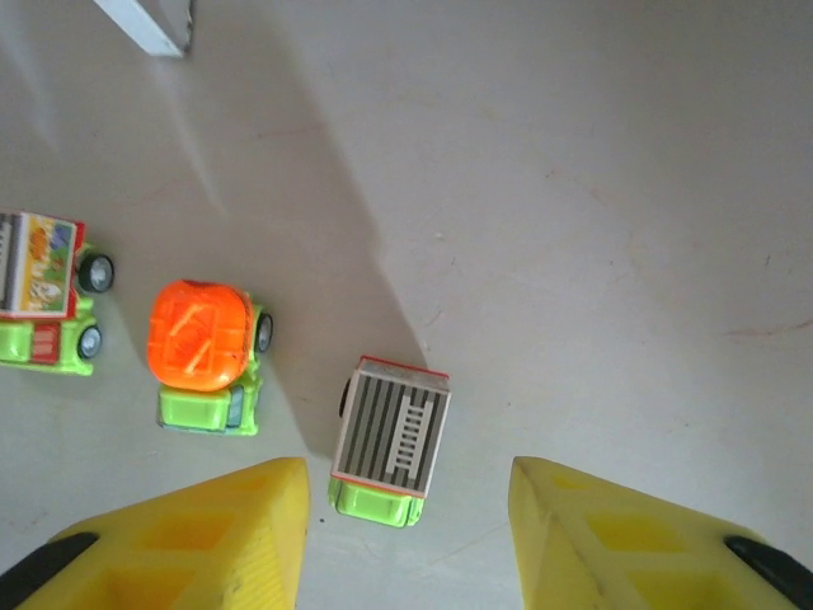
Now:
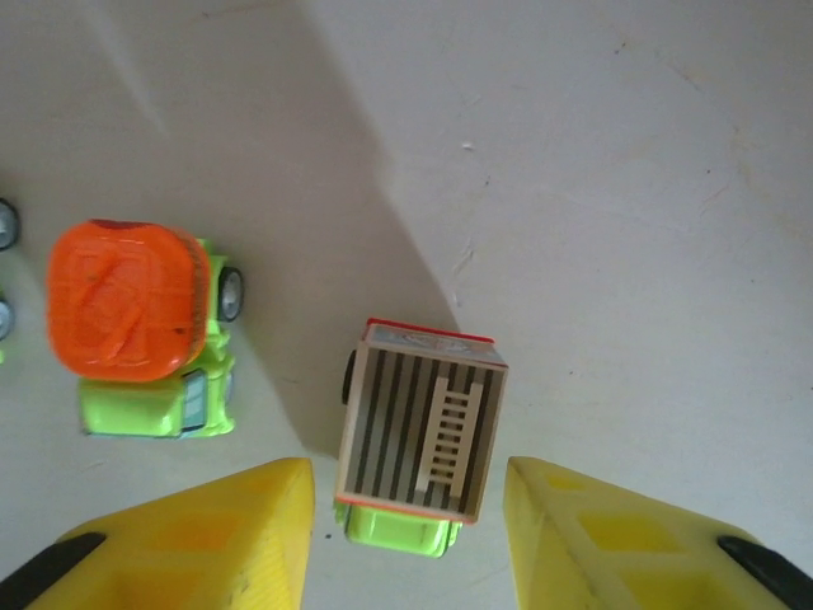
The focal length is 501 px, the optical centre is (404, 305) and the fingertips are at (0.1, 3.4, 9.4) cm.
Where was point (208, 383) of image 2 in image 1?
[245, 395]
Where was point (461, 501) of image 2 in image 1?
[416, 481]
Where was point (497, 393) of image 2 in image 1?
[442, 409]
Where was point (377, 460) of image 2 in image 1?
[361, 451]
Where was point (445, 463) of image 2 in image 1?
[406, 454]
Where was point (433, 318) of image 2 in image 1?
[409, 358]
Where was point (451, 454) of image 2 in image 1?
[410, 448]
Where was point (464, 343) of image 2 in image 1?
[426, 376]
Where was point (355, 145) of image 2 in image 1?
[358, 231]
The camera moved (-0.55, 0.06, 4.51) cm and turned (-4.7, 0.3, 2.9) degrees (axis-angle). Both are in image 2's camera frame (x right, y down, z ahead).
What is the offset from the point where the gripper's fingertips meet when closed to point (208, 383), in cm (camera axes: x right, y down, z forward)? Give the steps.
In image 1: (245, 395)
Lens distortion: small
Without the rotation = (245, 395) rotated by (4.7, -0.3, -2.9) degrees = (248, 361)
Disparity in x = 248 - 208 = 40 px
Pixels from centre = 248 - 404 = -156 px
Depth = (focal length * move right - pixels from centre * move ahead) / disparity = (501 * (-0.55) - (-156) * 4.51) / 40 = (-275.55 - (-703.56)) / 40 = 428.01 / 40 = 10.7 cm
Right of the camera = (x - centre x) * depth / focal length = (208 - 404) * 10.7 / 501 = -4.2 cm
Down from the camera = (y - centre y) * depth / focal length = (383 - 305) * 10.7 / 501 = 1.7 cm
Offset = (right, down, depth) - fingertips = (-4.2, 1.7, 10.7) - (0.1, 3.4, 9.4) = (-4.3, -1.7, 1.3) cm
Between the fingers? no
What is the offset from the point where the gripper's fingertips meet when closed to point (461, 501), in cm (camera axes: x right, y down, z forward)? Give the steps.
In image 1: (416, 481)
Lens distortion: small
Without the rotation = (416, 481) rotated by (4.7, -0.3, -2.9) degrees = (421, 435)
Disparity in y = 435 - 501 = -66 px
Pixels from centre = 435 - 305 = 130 px
Depth = (focal length * move down - pixels from centre * move ahead) / disparity = (501 * 0.06 - 130 * 4.51) / (-66) = (30.06 - 586.3) / (-66) = -556.24 / (-66) = 8.4 cm
Right of the camera = (x - centre x) * depth / focal length = (461 - 404) * 8.4 / 501 = 1.0 cm
Down from the camera = (y - centre y) * depth / focal length = (501 - 305) * 8.4 / 501 = 3.3 cm
Offset = (right, down, depth) - fingertips = (1.0, 3.3, 8.4) - (0.1, 3.4, 9.4) = (0.9, -0.1, -1.0) cm
Between the fingers? yes
